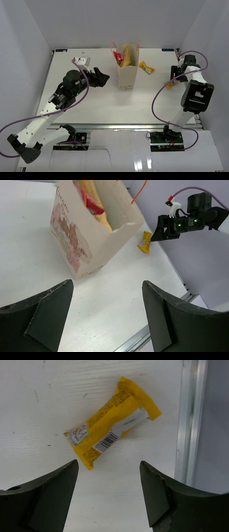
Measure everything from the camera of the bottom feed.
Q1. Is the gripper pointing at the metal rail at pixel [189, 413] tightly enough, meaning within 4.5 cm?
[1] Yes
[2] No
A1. 2

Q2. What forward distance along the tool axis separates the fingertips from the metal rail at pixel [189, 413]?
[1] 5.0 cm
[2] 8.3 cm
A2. 2

